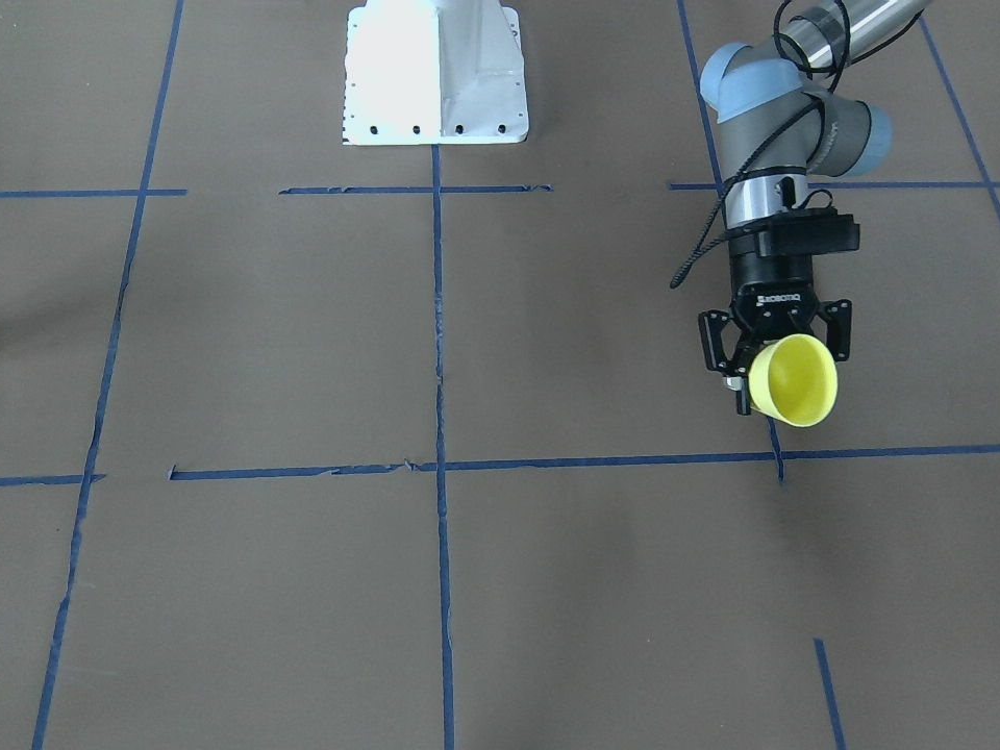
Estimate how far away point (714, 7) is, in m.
1.178
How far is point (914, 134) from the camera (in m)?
1.077
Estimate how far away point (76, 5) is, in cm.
111.4
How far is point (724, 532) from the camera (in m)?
0.814
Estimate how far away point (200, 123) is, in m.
1.025
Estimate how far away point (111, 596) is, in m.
0.760
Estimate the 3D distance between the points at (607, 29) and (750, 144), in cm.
58.2
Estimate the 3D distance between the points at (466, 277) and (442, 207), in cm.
11.2
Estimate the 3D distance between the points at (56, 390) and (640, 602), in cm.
71.7
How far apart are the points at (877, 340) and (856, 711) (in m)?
0.453
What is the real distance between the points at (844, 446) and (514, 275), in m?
0.458
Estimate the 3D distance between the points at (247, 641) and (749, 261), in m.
0.631
